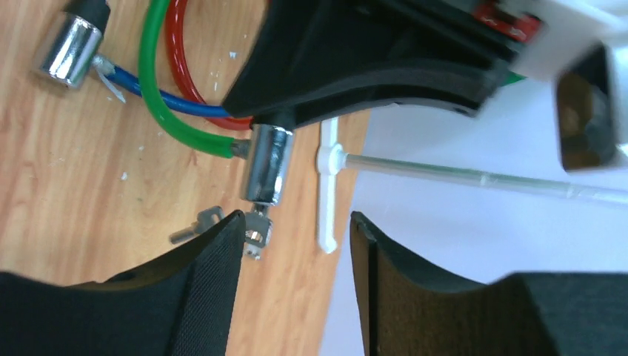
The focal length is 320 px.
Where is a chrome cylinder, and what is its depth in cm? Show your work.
Pixel: (271, 137)
Opposite edges: (259, 204), (274, 126)
Size in pixels = √((274 − 259)² + (204 − 126)²) = 79 px
Actual size ≈ 3.9 cm
Depth = focal length × actual size ÷ size in pixels = 320 × 3.9 ÷ 79 = 15.8 cm
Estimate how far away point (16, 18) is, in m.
0.18
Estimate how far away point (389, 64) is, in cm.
12.3
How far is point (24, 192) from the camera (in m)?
0.20
